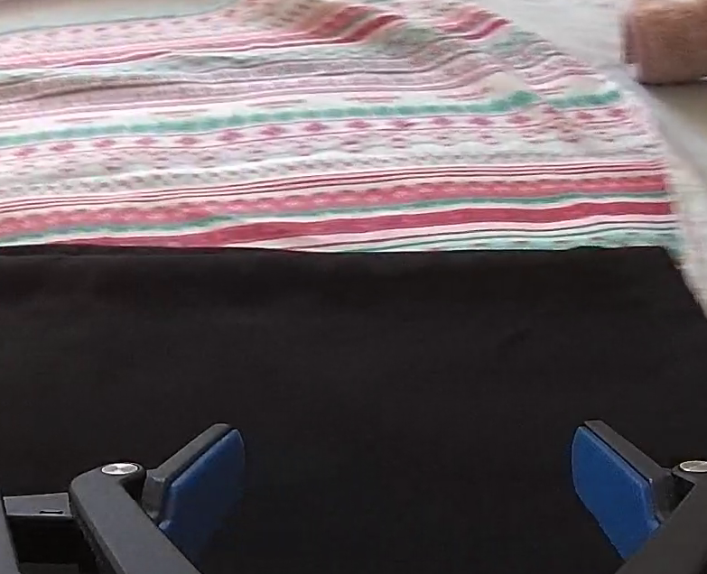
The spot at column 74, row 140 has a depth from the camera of 41 centimeters.
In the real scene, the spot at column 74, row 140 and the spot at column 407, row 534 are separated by 35 centimeters, point to point.
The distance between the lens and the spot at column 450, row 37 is 53 centimeters.
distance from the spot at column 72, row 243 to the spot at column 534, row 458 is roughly 24 centimeters
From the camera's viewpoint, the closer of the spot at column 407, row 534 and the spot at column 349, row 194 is the spot at column 407, row 534.
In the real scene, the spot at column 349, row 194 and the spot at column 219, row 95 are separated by 18 centimeters, point to point.
